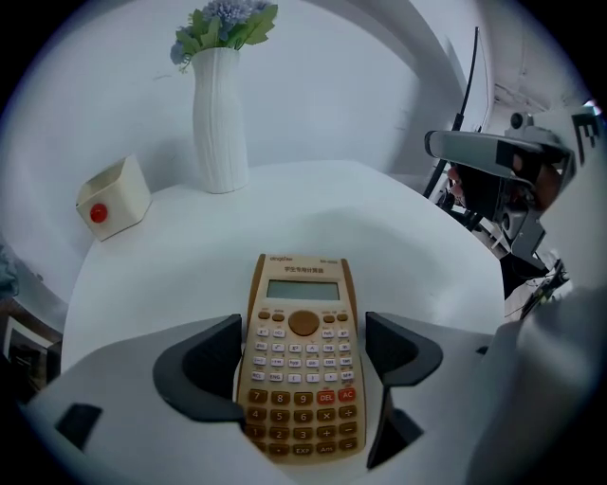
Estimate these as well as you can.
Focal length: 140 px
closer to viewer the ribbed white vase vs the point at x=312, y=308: the point at x=312, y=308
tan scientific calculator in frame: yes
